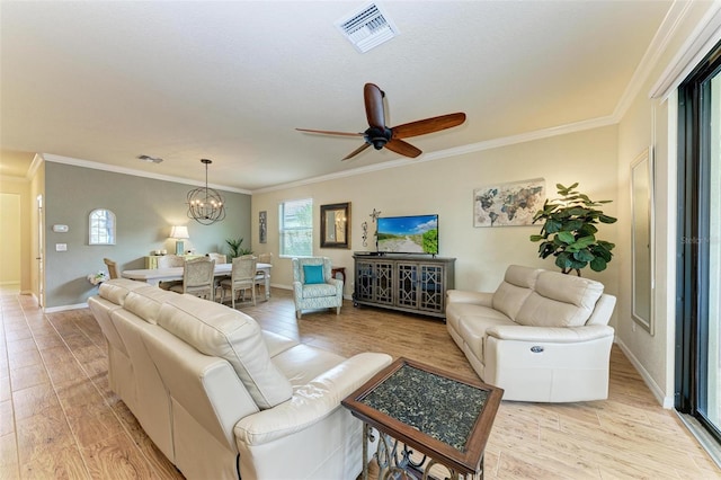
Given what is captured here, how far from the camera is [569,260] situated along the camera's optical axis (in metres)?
2.84

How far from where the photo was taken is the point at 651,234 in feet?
7.45

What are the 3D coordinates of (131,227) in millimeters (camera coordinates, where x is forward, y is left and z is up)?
(5566, 4633, 262)

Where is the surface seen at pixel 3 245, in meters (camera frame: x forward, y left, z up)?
(7.26, 9.40, -0.13)

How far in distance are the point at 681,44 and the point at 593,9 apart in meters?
0.65

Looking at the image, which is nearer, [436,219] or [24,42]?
[24,42]

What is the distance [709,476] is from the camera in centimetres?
146

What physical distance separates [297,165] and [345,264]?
218 centimetres

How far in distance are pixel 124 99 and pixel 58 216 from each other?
353 cm

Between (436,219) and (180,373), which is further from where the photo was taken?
(436,219)

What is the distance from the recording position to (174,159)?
4.82 m

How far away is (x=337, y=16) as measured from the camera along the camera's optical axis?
1.78 m

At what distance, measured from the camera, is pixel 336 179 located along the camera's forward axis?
19.2 ft

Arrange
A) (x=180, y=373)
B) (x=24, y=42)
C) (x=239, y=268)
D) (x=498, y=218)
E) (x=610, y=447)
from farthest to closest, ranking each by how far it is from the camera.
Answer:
(x=239, y=268) → (x=498, y=218) → (x=24, y=42) → (x=610, y=447) → (x=180, y=373)

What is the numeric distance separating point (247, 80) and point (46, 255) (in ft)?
16.7

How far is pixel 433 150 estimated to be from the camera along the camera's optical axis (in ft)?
14.4

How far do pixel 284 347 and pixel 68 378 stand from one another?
213cm

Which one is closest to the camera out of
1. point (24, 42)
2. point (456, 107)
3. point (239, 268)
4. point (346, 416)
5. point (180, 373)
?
point (180, 373)

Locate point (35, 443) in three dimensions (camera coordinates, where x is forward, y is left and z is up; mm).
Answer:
(1692, 1997, -1249)

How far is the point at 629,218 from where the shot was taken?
290cm

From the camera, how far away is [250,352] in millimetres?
1040

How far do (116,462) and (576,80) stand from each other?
4392 mm

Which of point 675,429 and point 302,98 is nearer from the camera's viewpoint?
point 675,429
